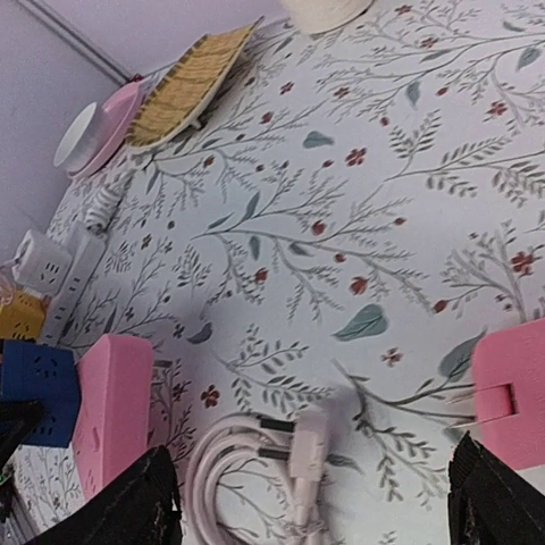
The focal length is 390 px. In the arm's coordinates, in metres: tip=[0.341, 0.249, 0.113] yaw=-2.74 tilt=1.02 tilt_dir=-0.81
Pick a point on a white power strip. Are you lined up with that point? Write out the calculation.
White power strip: pixel (83, 244)
Going straight down, the gripper lands at: (418, 457)
Error right in the picture ≈ -0.346 m
Error up in the picture ≈ 0.225 m
Picture right, in the arm's axes = (cos(yaw), sin(yaw)) = (cos(-2.74), sin(-2.74)) = (-0.920, -0.391)
Picture up, in the arm's axes = (-sin(yaw), cos(yaw)) = (0.391, -0.920)
Move = error right * picture right + error up * picture up = -0.346 * (-0.920, -0.391) + 0.225 * (0.391, -0.920) = (0.406, -0.072) m
Goal = tip + move = (0.341, 0.249) + (0.406, -0.072) = (0.747, 0.177) m
Length of the move = sqrt(0.406^2 + (-0.072)^2) = 0.412 m
Lined up (within 0.02 m)? 0.412 >= 0.02, so no
